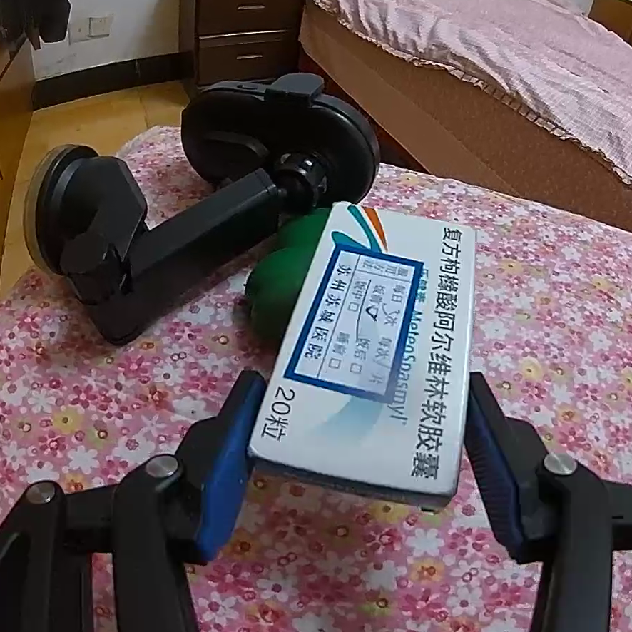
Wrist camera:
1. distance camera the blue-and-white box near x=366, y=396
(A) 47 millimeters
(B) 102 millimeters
(B)
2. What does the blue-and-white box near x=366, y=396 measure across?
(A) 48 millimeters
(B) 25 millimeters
(A)
